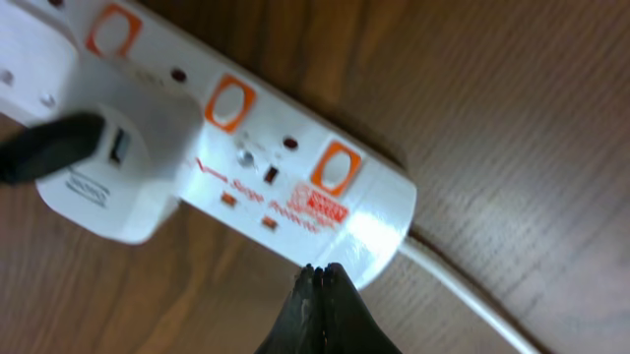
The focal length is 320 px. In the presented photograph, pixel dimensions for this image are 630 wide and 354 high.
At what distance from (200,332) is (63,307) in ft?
0.325

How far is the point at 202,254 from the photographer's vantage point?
19.5 centimetres

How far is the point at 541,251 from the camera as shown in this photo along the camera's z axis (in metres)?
0.172

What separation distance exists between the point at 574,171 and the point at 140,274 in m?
0.254

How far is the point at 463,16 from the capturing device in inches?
5.42

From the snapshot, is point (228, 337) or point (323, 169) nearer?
point (323, 169)

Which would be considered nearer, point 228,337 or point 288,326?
point 288,326

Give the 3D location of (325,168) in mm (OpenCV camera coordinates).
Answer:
(6, -3, 144)

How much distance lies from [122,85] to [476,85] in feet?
0.479

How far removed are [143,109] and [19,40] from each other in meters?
0.073

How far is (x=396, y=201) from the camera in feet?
0.480

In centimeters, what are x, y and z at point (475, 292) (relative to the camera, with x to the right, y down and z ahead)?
(9.4, 6.7, 18.2)

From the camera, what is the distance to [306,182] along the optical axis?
0.145 m

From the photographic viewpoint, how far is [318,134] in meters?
0.143

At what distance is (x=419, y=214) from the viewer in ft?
0.565

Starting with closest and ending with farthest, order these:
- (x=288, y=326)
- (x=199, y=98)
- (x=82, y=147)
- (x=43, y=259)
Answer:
(x=288, y=326) → (x=82, y=147) → (x=199, y=98) → (x=43, y=259)

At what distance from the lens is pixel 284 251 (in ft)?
0.526

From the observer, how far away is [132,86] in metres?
0.108

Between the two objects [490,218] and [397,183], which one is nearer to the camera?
[397,183]

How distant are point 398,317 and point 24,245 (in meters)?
0.244

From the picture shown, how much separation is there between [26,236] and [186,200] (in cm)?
13.4

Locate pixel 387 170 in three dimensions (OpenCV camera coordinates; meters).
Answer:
(0.035, -0.002, 0.147)

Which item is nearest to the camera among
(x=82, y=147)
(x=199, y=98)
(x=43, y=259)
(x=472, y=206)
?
(x=82, y=147)
